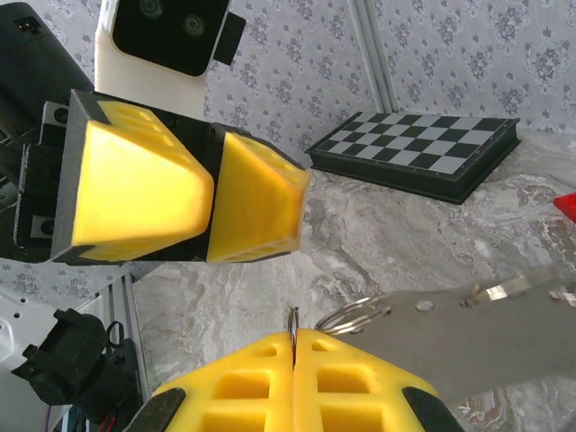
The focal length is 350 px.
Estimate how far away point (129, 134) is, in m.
0.09
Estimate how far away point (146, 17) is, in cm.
14.2
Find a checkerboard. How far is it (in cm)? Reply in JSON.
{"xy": [436, 157], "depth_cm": 55.9}
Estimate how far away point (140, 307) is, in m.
0.63
